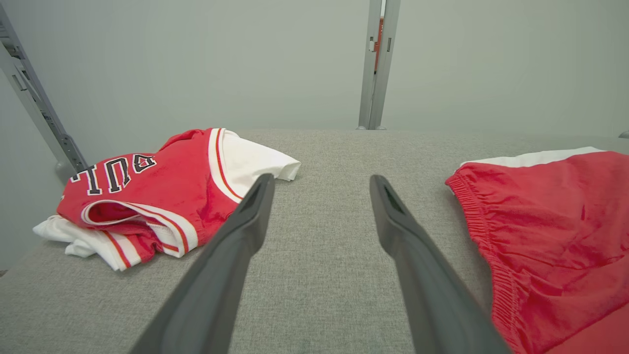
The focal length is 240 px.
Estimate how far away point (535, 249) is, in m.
0.18
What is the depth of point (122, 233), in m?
0.22
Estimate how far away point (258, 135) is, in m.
0.44
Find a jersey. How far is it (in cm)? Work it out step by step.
Position in the image: (157, 196)
Edges: (51, 240), (290, 157)
Apparent span = √((290 - 51)² + (240 - 157)²) = 253 px
Actual span ≈ 26.2 cm
Depth = focal length · actual span / apparent span = 240 · 26.2 / 253 = 24.9 cm
